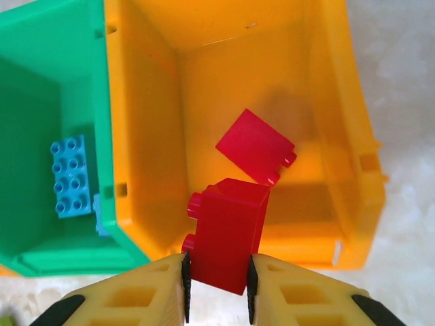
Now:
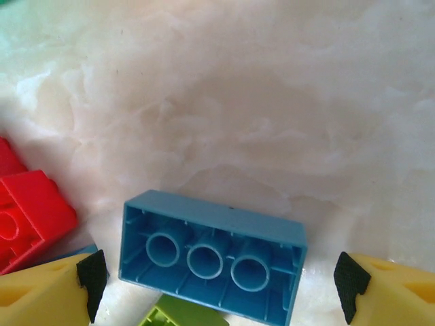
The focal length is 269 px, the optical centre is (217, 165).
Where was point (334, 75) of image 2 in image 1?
out of view
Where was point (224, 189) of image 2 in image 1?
out of view
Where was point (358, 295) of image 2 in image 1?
on the gripper
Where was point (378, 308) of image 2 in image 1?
on the gripper
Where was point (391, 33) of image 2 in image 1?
out of view
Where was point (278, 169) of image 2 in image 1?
out of view
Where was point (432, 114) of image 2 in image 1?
out of view
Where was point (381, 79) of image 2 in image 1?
out of view
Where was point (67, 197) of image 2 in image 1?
out of view
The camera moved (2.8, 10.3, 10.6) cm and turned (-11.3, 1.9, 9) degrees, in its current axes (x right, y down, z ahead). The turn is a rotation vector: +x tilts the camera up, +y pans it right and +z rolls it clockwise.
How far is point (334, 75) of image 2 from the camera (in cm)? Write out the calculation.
In image 1: out of view, so can't triangulate
Depth ~ 9.4 cm
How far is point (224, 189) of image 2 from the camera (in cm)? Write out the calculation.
In image 1: out of view, so can't triangulate
Depth ~ 11.0 cm
